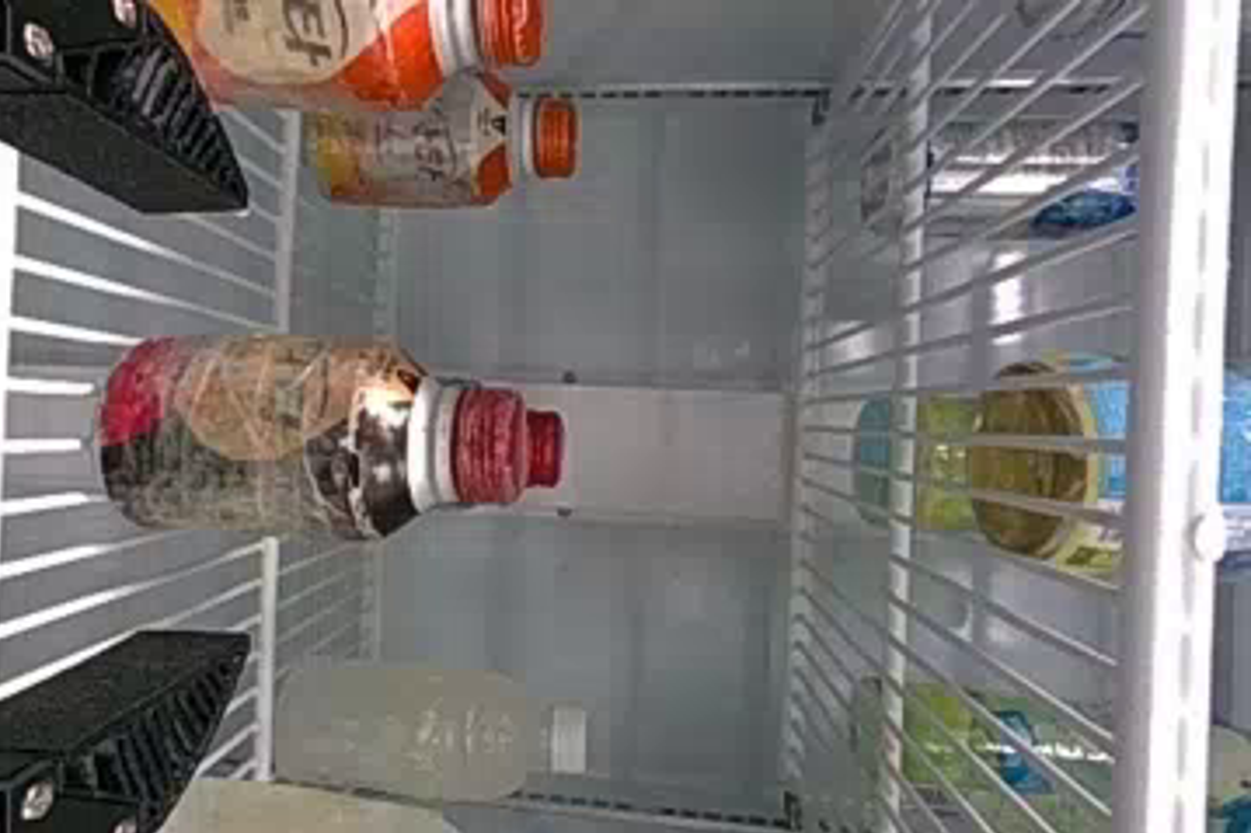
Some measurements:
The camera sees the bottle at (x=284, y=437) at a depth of 8.8 in.
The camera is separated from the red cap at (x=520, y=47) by 9.4 in.
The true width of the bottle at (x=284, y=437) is 2.3 in.
